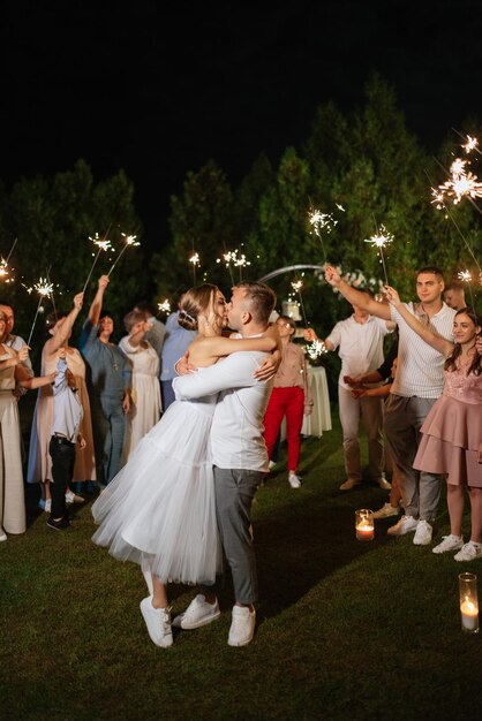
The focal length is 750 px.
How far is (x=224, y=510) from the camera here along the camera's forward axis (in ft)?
14.8

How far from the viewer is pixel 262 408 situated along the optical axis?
462 cm

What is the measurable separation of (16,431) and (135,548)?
8.87 feet

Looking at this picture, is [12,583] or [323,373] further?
[323,373]

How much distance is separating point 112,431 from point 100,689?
4574 millimetres

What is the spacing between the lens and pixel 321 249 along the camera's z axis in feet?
57.8

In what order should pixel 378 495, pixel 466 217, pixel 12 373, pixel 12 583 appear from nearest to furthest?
pixel 12 583 → pixel 12 373 → pixel 378 495 → pixel 466 217

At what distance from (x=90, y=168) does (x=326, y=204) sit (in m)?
8.79

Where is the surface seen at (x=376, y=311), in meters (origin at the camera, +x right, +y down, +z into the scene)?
(1.14, -0.41, 6.28)

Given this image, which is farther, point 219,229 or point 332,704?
point 219,229

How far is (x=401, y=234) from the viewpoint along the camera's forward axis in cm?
1719

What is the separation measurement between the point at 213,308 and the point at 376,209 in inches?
531

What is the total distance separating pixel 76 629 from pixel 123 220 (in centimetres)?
1945

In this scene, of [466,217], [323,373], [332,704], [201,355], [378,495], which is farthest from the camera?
[466,217]

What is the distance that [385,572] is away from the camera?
5715 mm

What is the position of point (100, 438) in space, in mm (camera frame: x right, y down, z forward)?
(-1578, 877, 8422)

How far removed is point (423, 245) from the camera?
1770cm

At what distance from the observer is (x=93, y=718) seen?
3748 millimetres

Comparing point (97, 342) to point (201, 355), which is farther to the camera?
point (97, 342)

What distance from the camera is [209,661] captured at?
4320 millimetres

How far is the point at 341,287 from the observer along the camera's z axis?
5738 millimetres

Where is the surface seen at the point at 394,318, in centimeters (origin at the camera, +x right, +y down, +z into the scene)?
(131, -36, 637)

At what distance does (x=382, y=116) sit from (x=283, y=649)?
18.7 m
